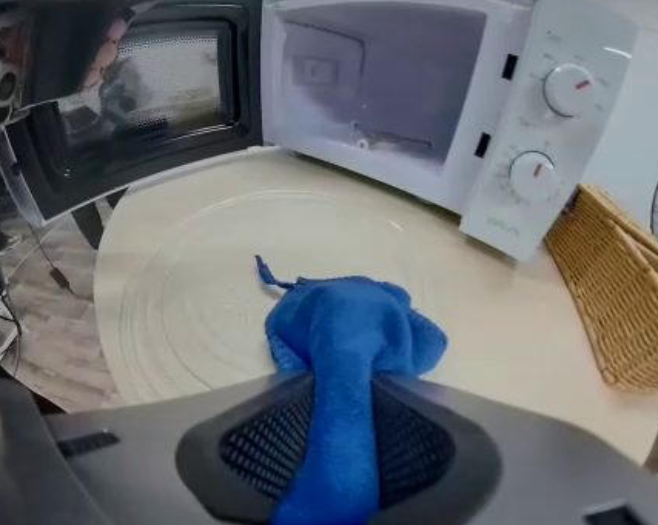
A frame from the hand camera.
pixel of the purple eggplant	no purple eggplant visible
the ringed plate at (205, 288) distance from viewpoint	6.8 in
